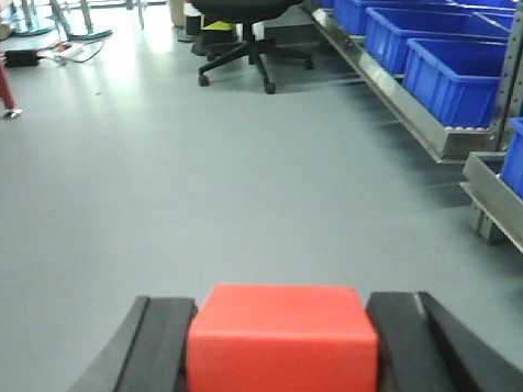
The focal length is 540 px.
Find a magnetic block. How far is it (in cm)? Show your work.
Position in the image: (281, 357)
Opposite edges: (188, 374), (376, 374)
Size in the image = 376 - 188 = 188 px
True size: about 3.2 cm
Distance = focal length * true size / size in the image = 540 * 3.2 / 188 = 9.2 cm
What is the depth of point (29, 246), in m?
1.770
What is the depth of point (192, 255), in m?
1.701
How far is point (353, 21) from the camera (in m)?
2.370
